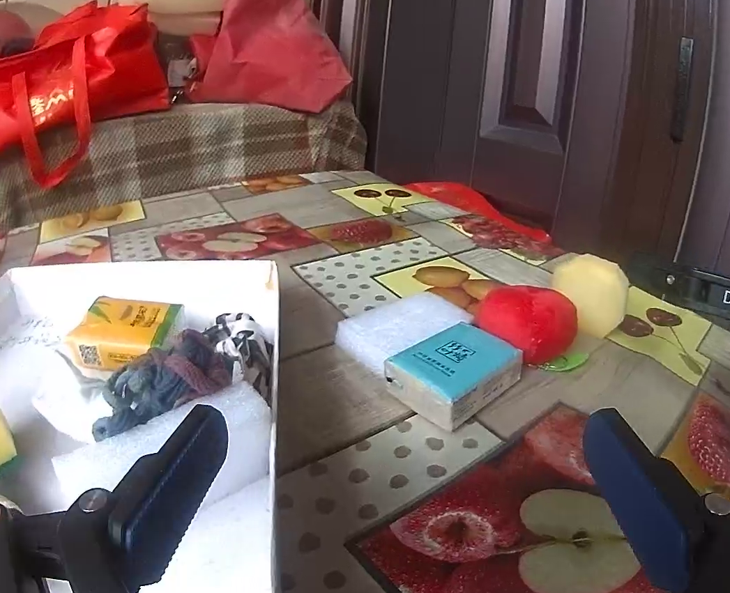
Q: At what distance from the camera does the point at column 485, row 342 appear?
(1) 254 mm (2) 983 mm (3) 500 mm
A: 1
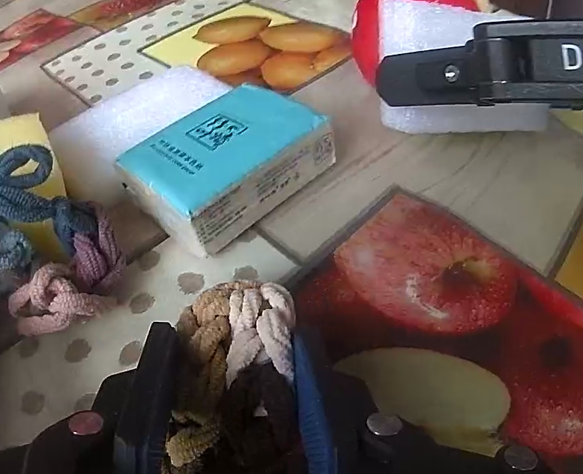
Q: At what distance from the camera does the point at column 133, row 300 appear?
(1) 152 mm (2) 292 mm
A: 1
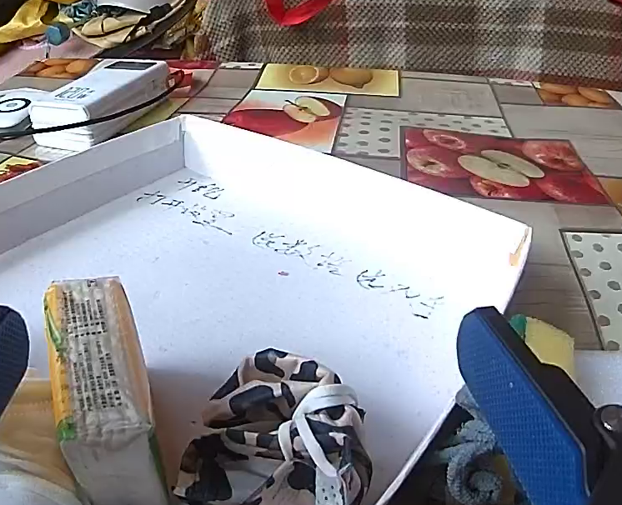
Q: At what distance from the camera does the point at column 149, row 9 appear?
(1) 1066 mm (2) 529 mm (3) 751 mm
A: 3
